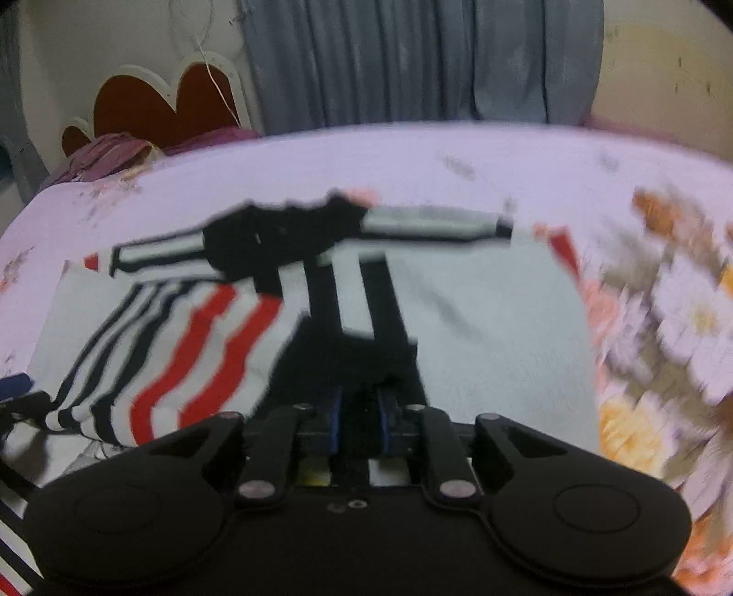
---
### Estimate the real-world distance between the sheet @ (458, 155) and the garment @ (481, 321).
9.9 in

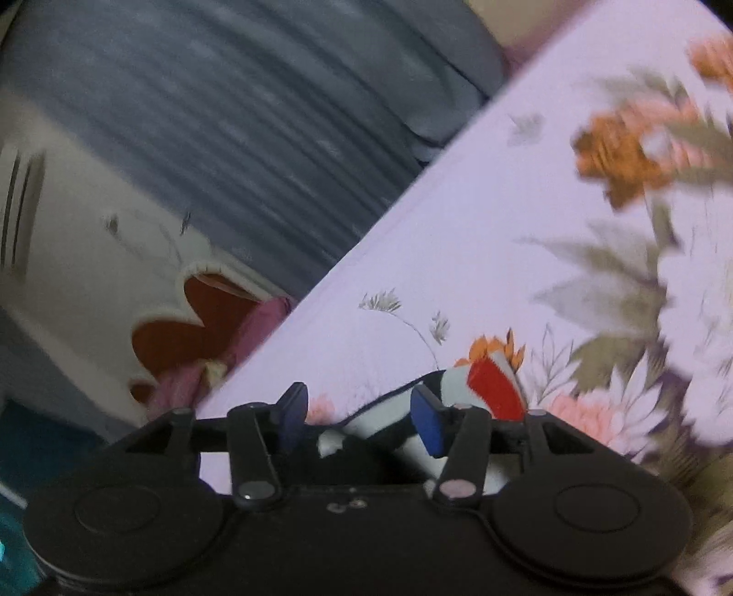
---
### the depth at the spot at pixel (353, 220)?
57.8 in

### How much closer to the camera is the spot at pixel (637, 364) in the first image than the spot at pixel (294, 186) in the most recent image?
47.4 in

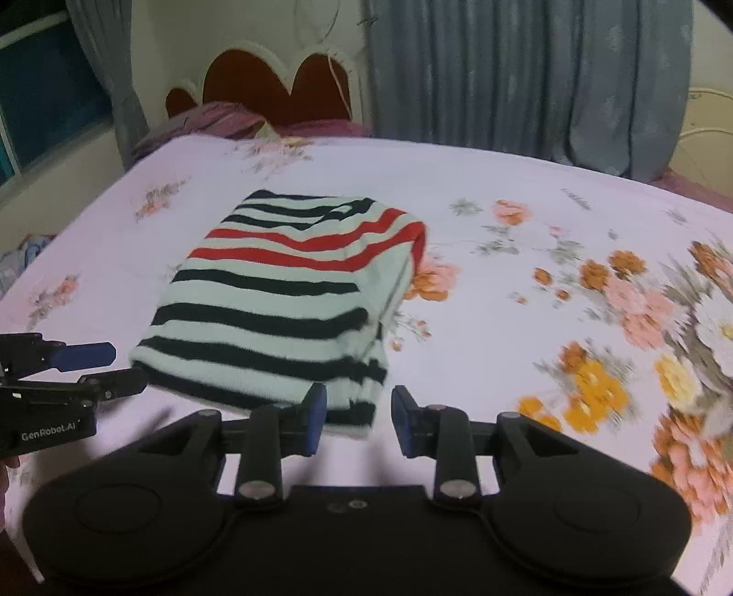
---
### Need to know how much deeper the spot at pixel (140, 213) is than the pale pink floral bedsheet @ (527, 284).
8.1 in

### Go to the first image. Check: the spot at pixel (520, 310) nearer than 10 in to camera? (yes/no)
Yes

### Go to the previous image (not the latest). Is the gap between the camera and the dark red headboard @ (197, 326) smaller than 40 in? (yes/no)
No

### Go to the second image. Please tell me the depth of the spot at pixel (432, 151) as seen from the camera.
48.9 in

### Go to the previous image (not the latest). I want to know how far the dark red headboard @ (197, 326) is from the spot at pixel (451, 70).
69.0 in

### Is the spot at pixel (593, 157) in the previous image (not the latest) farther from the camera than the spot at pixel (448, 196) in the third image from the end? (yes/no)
No

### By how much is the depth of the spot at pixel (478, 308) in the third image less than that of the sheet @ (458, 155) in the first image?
2.6 in

